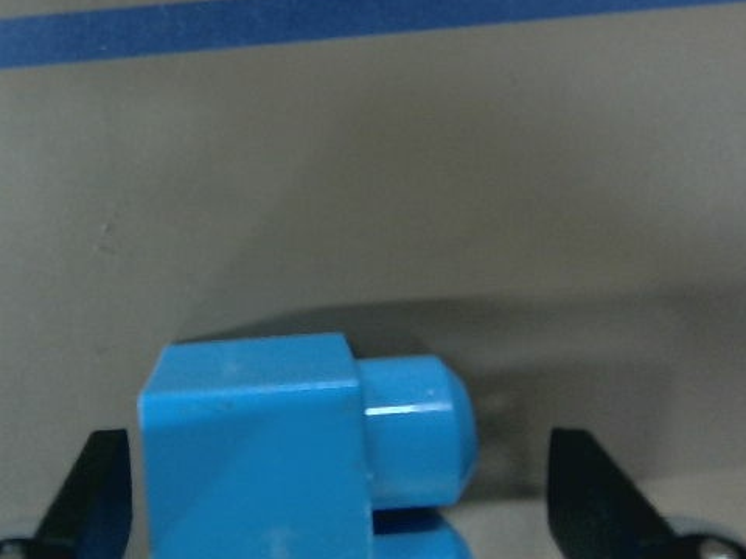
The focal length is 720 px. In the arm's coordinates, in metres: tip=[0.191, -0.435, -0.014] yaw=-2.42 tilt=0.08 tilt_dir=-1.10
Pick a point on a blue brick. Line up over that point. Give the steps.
Blue brick: at (255, 451)
Spot straight below the gripper: (345, 447)
Offset right in the picture ≈ -0.019 m
Offset up in the picture ≈ 0.015 m
Picture right, in the arm's axes = (cos(yaw), sin(yaw)) = (cos(-2.42), sin(-2.42)) = (-0.751, -0.661)
Picture up, in the arm's axes = (-sin(yaw), cos(yaw)) = (0.661, -0.751)
Move = offset right × picture right + offset up × picture up = -0.019 × (-0.751, -0.661) + 0.015 × (0.661, -0.751) = (0.024, 0.001) m
New position = tip + move = (0.191, -0.435) + (0.024, 0.001) = (0.215, -0.434) m
Distance to move = √(0.024² + 0.001²) = 0.024 m
Lined up before the move (within 0.02 m)? 0.024 ≥ 0.02, so no
